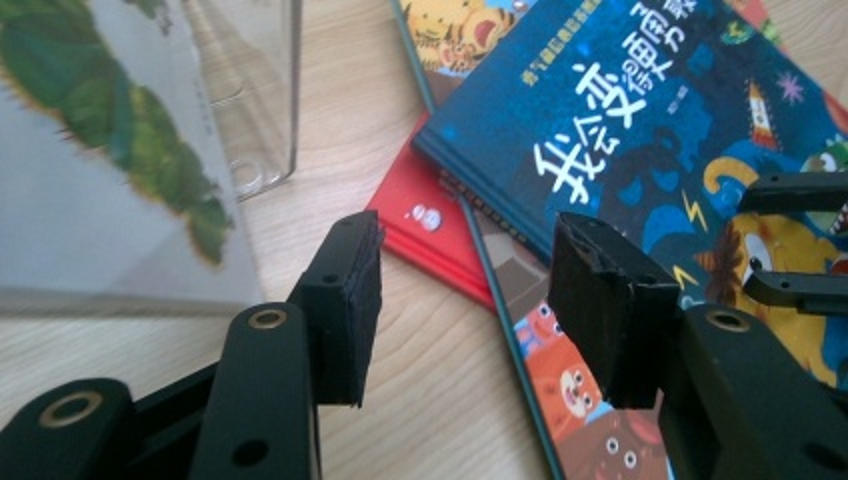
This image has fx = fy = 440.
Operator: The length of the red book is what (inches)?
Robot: 2.8 inches
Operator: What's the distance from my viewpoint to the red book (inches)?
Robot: 7.6 inches
